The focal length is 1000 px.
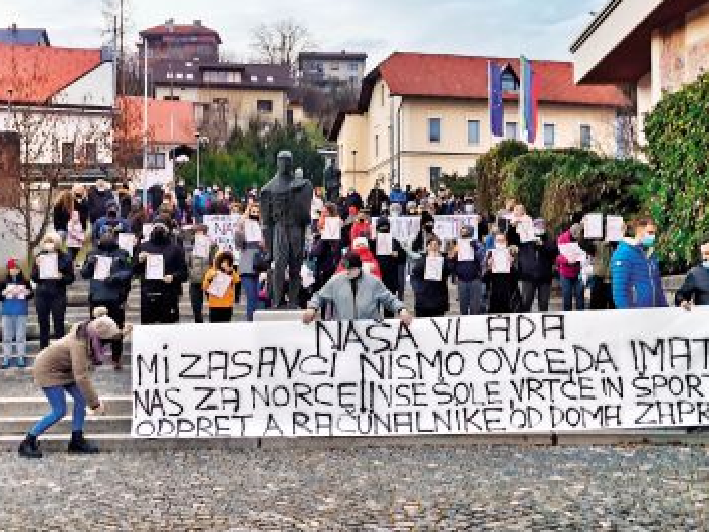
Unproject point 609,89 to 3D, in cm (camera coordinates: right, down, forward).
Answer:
(1726, -1196, 6741)

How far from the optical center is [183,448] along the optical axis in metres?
9.85

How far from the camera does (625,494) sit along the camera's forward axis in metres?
7.54

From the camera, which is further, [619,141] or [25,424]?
[619,141]

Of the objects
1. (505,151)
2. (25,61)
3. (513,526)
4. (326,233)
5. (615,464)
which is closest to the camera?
(513,526)

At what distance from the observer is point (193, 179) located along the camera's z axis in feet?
208

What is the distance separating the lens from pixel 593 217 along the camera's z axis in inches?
592

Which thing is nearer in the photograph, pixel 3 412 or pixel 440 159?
pixel 3 412

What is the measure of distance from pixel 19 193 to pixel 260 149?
40.7 metres

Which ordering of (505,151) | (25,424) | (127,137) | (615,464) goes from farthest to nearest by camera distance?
1. (127,137)
2. (505,151)
3. (25,424)
4. (615,464)

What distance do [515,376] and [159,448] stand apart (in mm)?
3567

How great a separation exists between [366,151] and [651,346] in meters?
67.6

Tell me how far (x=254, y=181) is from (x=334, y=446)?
53509mm

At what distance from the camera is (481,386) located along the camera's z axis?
32.2ft

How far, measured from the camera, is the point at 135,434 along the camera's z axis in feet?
32.5

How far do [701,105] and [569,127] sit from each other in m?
59.4

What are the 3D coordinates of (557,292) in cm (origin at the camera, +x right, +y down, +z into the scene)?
(373, 48, 1831)

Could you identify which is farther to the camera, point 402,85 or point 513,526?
point 402,85

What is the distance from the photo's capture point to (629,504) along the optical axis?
7221 mm

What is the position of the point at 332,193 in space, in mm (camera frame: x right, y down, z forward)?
(-669, -2202, 30384)

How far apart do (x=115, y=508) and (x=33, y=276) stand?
7137mm

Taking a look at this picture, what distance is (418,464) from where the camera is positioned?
889 cm

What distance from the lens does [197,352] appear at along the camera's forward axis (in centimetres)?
1000
